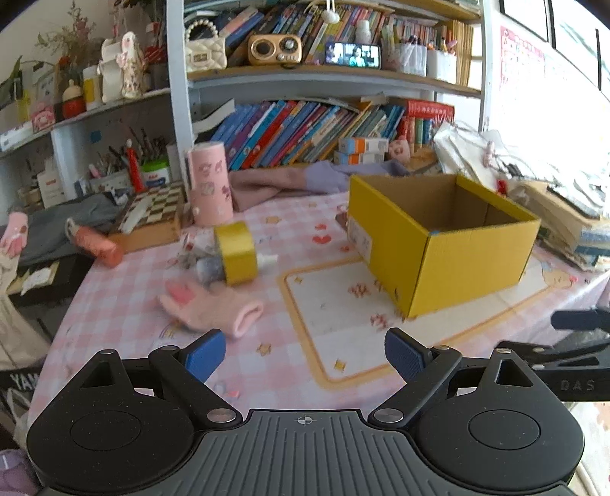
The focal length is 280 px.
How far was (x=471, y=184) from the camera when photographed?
0.445m

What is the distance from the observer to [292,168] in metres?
0.661

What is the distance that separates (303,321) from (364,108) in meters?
0.668

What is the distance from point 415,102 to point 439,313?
766mm

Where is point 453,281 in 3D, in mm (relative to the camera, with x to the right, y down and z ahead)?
(177, 22, 312)

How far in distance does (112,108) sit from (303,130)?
1.877 ft

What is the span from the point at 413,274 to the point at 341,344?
0.362 feet

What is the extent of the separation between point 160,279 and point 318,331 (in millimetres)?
262

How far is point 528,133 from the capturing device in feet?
3.759

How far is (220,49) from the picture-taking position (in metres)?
0.503

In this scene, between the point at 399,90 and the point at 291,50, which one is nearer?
the point at 291,50

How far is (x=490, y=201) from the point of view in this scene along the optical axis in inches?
16.07

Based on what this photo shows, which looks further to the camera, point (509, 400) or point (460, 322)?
point (460, 322)

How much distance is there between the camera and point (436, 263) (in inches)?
11.26

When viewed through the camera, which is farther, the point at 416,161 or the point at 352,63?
the point at 416,161

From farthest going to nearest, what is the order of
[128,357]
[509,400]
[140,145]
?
1. [140,145]
2. [128,357]
3. [509,400]

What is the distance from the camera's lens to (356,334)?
1.029 feet

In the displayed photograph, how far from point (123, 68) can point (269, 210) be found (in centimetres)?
48.5

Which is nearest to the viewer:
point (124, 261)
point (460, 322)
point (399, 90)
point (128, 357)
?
point (128, 357)

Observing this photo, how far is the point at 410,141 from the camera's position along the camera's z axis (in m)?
0.881

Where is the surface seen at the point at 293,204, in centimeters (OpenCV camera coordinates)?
(-3.0, -13.0, 62.9)

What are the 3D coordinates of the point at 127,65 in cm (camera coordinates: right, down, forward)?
(-40.3, -44.4, 42.9)

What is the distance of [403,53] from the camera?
58.2 cm
